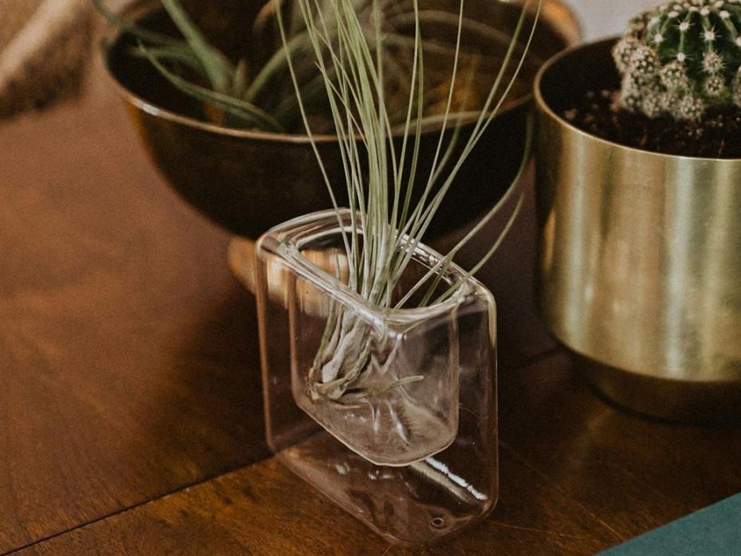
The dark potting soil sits 69.4 cm from the camera.
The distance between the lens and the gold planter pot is 67.8 cm.
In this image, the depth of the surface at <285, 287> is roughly 69.2 cm.
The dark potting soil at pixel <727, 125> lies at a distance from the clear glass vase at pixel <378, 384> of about 16.5 cm.
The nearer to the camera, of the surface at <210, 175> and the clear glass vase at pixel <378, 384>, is the clear glass vase at pixel <378, 384>.
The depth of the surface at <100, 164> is 98.3 cm.
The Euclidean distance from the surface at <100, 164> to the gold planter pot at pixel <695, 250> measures 41.3 cm.
